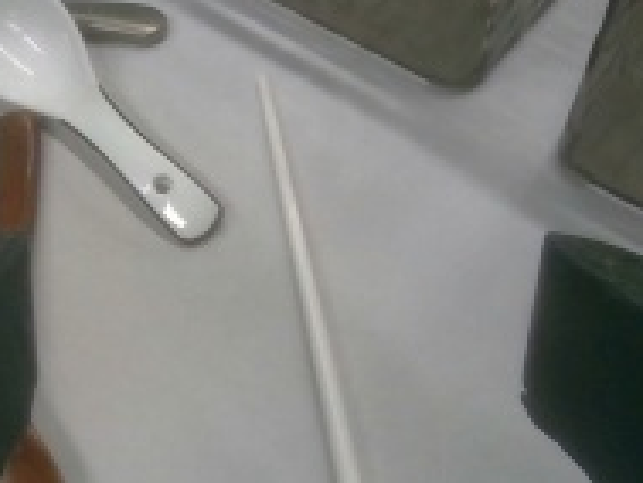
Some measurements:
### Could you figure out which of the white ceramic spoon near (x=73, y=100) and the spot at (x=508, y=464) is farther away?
white ceramic spoon near (x=73, y=100)

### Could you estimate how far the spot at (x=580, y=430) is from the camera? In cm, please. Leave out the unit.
9.4

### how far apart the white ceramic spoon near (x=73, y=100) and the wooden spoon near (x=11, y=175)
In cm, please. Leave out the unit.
3.4

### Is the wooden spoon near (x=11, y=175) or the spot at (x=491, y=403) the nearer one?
spot at (x=491, y=403)

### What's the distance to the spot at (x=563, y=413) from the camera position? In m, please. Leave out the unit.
0.097

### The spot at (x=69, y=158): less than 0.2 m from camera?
No.

